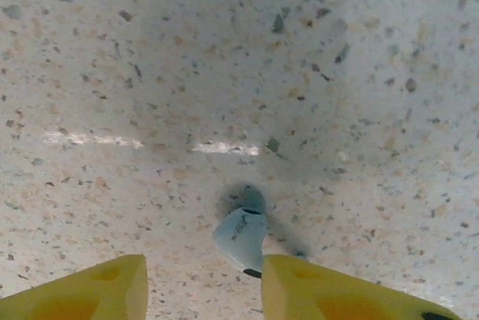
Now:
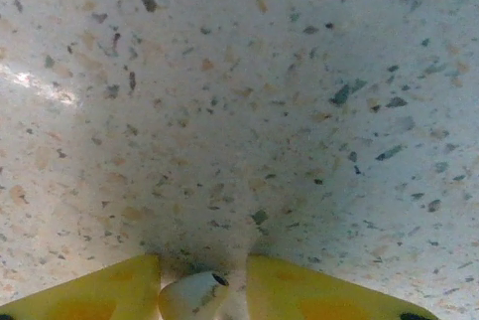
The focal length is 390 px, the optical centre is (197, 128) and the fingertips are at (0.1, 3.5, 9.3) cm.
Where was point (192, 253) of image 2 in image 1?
[239, 196]
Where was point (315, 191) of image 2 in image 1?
[304, 107]
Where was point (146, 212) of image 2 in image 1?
[189, 169]
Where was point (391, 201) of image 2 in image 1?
[370, 94]
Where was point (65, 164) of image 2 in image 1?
[122, 149]
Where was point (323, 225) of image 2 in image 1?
[327, 134]
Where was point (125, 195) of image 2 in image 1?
[169, 159]
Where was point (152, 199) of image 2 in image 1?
[188, 156]
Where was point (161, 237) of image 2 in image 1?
[209, 188]
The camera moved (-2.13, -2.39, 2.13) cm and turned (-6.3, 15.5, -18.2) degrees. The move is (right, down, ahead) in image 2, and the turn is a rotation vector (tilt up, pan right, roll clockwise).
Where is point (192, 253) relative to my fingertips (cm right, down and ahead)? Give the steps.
Same point in image 1: (239, 196)
Lens distortion: small
Corrected for the turn = (239, 196) rotated by (6.3, -15.5, 18.2) degrees = (118, 146)
Disparity in y = 146 - 253 = -107 px
Pixels from centre = 146 - 128 = 18 px
Depth = (focal length * move down - pixels from centre * move ahead) / disparity = (390 * (-2.39) - 18 * 2.13) / (-107) = (-932.1 - 38.34) / (-107) = -970.44 / (-107) = 9.1 cm
Right of the camera = (x - centre x) * depth / focal length = (192 - 197) * 9.1 / 390 = -0.1 cm
Down from the camera = (y - centre y) * depth / focal length = (253 - 128) * 9.1 / 390 = 2.9 cm
Offset = (right, down, depth) - fingertips = (-0.1, 2.9, 9.1) - (0.1, 3.5, 9.3) = (-0.2, -0.6, -0.2) cm
If I closed now, would that point be between the fingertips? yes
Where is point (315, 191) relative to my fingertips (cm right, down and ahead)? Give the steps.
Same point in image 1: (304, 107)
Lens distortion: small
Corrected for the turn = (304, 107) rotated by (6.3, -15.5, 18.2) degrees = (206, 83)
Disparity in x = 206 - 315 = -109 px
Pixels from centre = 206 - 197 = 9 px
Depth = (focal length * move right - pixels from centre * move ahead) / disparity = (390 * (-2.13) - 9 * 2.13) / (-109) = (-830.7 - 19.17) / (-109) = -849.87 / (-109) = 7.8 cm
Right of the camera = (x - centre x) * depth / focal length = (315 - 197) * 7.8 / 390 = 2.4 cm
Down from the camera = (y - centre y) * depth / focal length = (191 - 128) * 7.8 / 390 = 1.3 cm
Offset = (right, down, depth) - fingertips = (2.4, 1.3, 7.8) - (0.1, 3.5, 9.3) = (2.3, -2.2, -1.5) cm
If I closed now, would that point be between the fingertips? no
